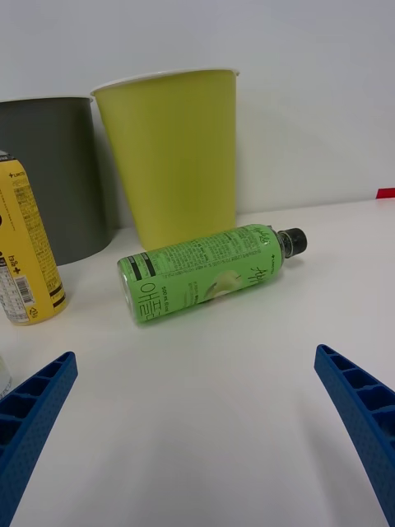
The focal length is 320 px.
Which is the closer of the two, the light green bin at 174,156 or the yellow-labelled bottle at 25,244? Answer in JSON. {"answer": "yellow-labelled bottle"}
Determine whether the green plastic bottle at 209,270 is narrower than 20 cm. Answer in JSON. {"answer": true}
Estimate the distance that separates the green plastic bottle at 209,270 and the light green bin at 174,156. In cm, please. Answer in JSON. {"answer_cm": 18.2}
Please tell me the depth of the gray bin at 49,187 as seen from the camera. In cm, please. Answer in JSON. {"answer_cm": 44.4}
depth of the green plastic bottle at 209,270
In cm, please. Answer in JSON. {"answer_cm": 30.5}
